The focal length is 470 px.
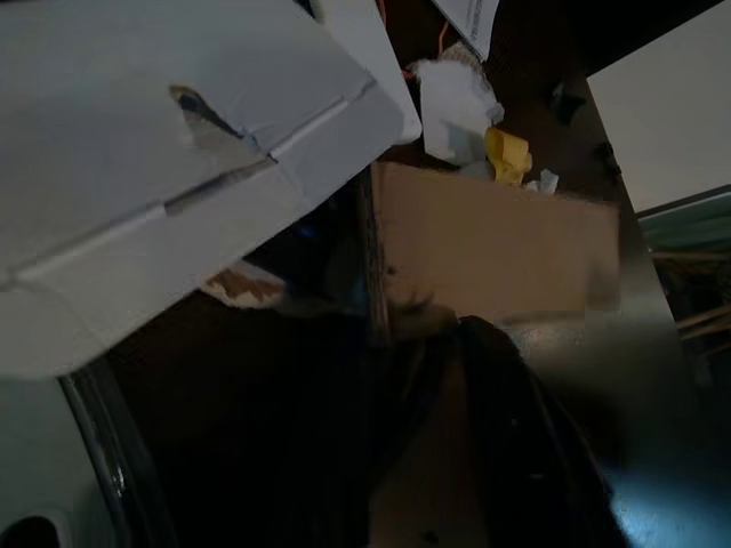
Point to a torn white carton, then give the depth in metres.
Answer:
(171, 150), 0.073 metres

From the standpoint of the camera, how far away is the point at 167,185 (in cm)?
7.0

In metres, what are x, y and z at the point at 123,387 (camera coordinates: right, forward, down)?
(-0.040, 0.075, 0.019)

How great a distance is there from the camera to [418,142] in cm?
14.4

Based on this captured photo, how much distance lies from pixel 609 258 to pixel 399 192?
0.112 meters

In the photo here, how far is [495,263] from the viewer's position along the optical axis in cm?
12.0

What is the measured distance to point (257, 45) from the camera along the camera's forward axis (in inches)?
3.56

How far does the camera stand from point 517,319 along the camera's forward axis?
12.9cm

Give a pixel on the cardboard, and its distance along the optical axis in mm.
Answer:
(490, 247), 119 mm

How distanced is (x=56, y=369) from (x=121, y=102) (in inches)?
1.62

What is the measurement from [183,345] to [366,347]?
3.4cm

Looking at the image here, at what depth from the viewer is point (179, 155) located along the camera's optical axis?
7.3 centimetres

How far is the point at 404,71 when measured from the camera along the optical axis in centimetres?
14.6

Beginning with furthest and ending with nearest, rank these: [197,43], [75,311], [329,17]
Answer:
[329,17], [197,43], [75,311]

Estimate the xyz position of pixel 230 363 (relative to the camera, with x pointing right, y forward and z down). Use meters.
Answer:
(-0.028, 0.091, 0.018)

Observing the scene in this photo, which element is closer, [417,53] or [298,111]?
[298,111]

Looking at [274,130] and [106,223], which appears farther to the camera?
[274,130]

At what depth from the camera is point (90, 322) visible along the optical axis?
0.062 m

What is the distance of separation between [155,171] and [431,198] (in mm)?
57
